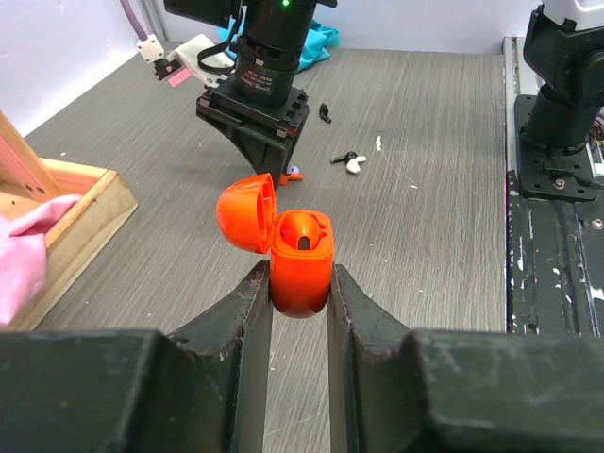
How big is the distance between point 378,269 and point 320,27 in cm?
52.9

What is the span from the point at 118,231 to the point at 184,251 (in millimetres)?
92

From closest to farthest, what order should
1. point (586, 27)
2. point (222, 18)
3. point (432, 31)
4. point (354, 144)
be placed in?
point (222, 18) → point (586, 27) → point (354, 144) → point (432, 31)

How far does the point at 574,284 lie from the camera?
0.317 meters

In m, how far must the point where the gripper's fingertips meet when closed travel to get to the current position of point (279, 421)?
0.172

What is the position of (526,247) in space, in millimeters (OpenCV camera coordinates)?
(212, 18, 348)

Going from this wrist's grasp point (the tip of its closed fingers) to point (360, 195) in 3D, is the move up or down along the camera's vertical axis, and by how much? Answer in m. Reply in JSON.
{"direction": "up", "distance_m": 0.054}

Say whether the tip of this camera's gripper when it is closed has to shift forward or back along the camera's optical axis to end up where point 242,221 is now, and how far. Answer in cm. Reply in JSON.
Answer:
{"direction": "back", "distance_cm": 3.6}

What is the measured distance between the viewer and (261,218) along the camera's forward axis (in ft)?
0.385

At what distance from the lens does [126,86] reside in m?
0.671

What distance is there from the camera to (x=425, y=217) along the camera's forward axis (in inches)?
15.17

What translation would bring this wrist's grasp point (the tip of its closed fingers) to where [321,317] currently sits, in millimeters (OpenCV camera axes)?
(19, 60, 172)

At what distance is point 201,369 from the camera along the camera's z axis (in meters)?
0.046

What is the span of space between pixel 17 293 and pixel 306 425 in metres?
0.250

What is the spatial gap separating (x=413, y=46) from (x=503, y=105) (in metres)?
0.262

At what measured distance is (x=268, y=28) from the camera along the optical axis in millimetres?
300

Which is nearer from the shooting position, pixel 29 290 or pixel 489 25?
pixel 29 290

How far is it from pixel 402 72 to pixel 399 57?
57 millimetres

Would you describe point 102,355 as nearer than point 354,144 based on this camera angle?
Yes

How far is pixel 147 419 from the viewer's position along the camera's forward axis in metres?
0.037

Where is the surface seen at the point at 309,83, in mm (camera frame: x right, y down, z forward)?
(11, -237, 604)

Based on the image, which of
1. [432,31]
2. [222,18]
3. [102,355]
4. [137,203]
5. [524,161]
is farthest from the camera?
[432,31]

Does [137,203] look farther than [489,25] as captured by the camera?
No

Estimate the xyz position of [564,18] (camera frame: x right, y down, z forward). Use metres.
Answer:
(0.232, -0.186, 0.324)

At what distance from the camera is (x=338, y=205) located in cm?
41.1

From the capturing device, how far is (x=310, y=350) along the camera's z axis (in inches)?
11.91

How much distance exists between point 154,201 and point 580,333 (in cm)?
44.4
